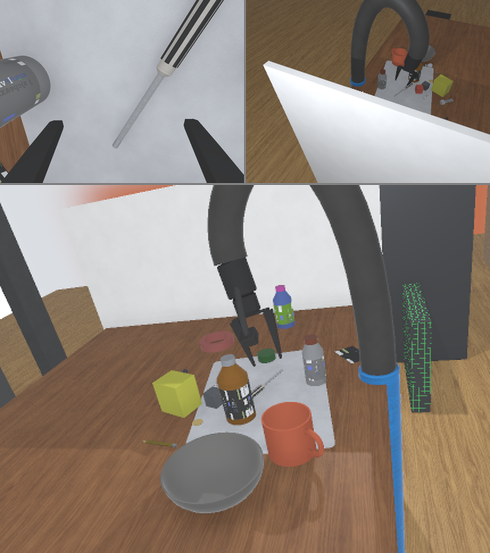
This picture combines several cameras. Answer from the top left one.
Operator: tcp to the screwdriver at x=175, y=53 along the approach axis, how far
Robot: 4.7 cm
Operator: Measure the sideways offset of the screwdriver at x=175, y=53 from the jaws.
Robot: right by 3.5 cm
